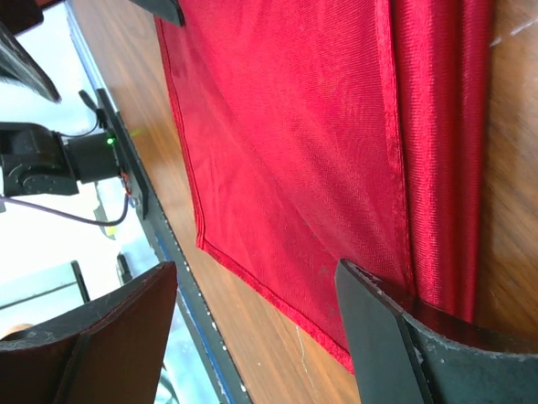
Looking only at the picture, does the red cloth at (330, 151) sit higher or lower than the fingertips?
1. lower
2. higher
2. higher
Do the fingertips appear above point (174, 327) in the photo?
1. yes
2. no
1. yes
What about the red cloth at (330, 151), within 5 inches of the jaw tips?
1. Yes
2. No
1. Yes
